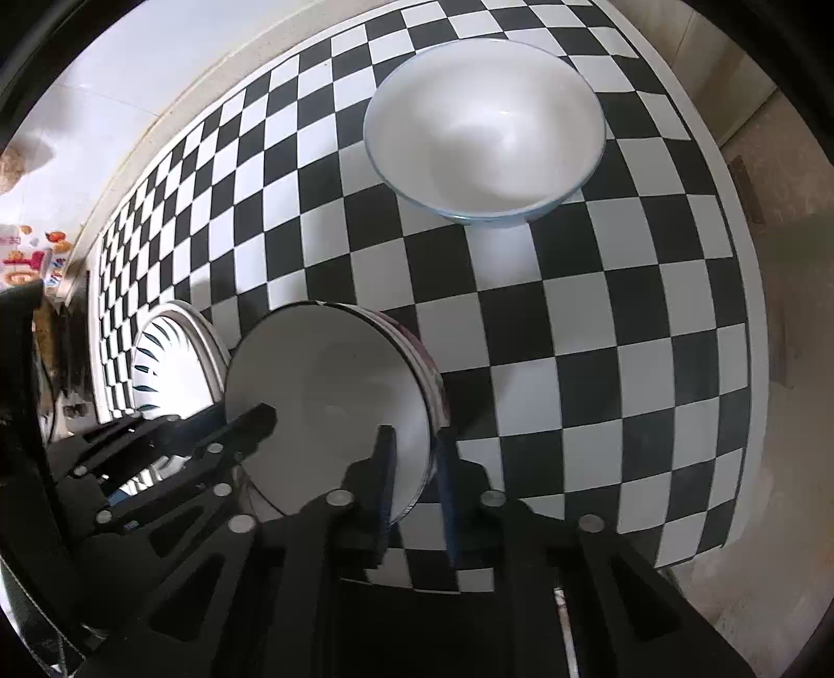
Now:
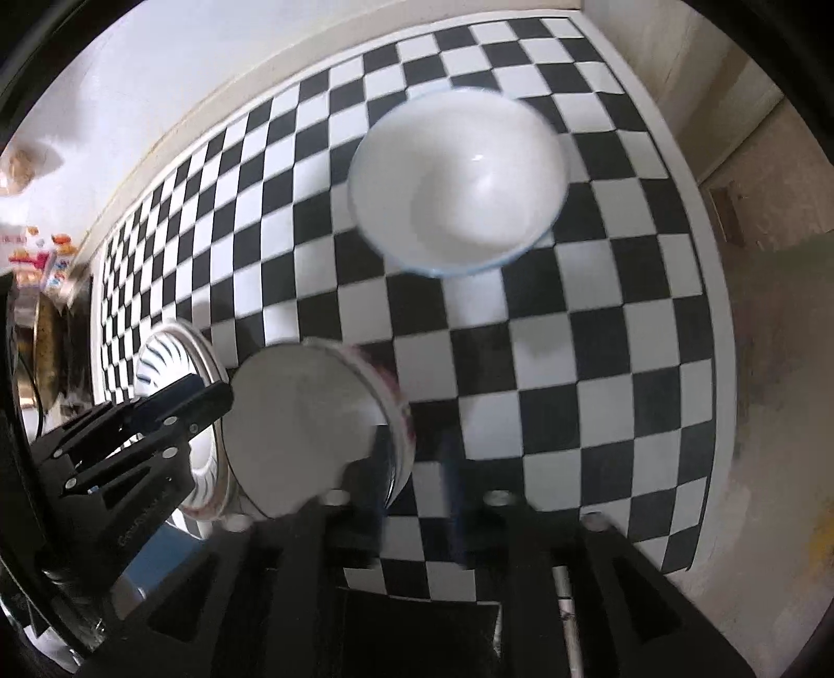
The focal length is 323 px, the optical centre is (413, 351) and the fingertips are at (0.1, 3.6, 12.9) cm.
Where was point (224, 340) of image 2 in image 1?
[226, 319]
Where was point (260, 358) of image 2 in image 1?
[265, 325]
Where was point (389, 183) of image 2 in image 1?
[408, 134]
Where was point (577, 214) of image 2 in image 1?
[606, 171]
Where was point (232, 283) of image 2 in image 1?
[233, 257]
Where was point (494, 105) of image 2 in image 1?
[518, 53]
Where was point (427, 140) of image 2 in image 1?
[448, 89]
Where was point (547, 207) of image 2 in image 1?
[583, 157]
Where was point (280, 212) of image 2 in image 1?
[284, 180]
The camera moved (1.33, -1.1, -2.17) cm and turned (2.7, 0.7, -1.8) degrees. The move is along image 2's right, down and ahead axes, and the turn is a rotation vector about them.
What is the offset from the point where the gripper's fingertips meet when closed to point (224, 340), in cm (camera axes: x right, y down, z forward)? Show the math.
In image 1: (226, 319)
Lens distortion: too large to triangulate
Estimated depth ≈ 27.2 cm
Right of the camera ≈ -18.1 cm
Down from the camera ≈ -1.1 cm
From the fingertips = (right, down, depth) - fingertips = (-18.1, -1.1, 27.2) - (0.1, 3.6, 12.9) = (-18.2, -4.7, 14.3) cm
If I closed now, would that point be between the fingertips? no
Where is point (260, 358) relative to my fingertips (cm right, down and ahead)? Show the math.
In image 1: (265, 325)
Lens distortion: too large to triangulate
Estimated depth ≈ 16.4 cm
Right of the camera ≈ -8.4 cm
Down from the camera ≈ 0.4 cm
From the fingertips = (right, down, depth) - fingertips = (-8.4, 0.4, 16.4) - (0.1, 3.6, 12.9) = (-8.5, -3.2, 3.5) cm
If I closed now, would that point be between the fingertips? no
